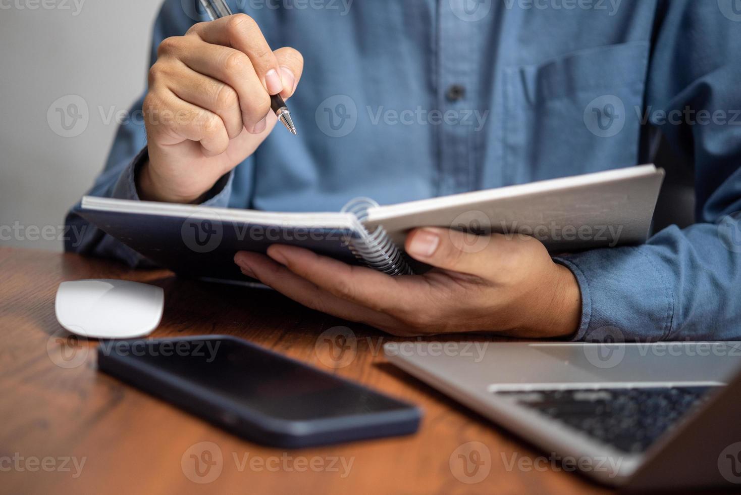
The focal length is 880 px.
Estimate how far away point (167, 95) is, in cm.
58.6
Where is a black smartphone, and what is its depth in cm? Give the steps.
Pixel: (256, 391)
Opposite edges: (98, 351), (416, 429)
Size in pixels = √((416 − 98)² + (429 − 351)²) = 327 px
Real size ≈ 14.4 cm
Distance from the camera = focal length × real size ÷ size in pixels = 880 × 14.4 ÷ 327 = 38.8 cm
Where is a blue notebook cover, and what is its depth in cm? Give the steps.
Pixel: (232, 235)
Opposite edges: (75, 211), (395, 247)
Size in pixels = √((395 − 75)² + (247 − 211)²) = 322 px
Real size ≈ 17.9 cm
Distance from the camera = focal length × real size ÷ size in pixels = 880 × 17.9 ÷ 322 = 48.9 cm
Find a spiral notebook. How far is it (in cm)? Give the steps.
Pixel: (387, 228)
Opposite edges: (80, 214), (653, 205)
Size in pixels = √((653 − 80)² + (214 − 205)²) = 573 px
Real size ≈ 30.9 cm
Distance from the camera = focal length × real size ÷ size in pixels = 880 × 30.9 ÷ 573 = 47.5 cm
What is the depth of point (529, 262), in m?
0.50
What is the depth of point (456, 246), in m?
0.46
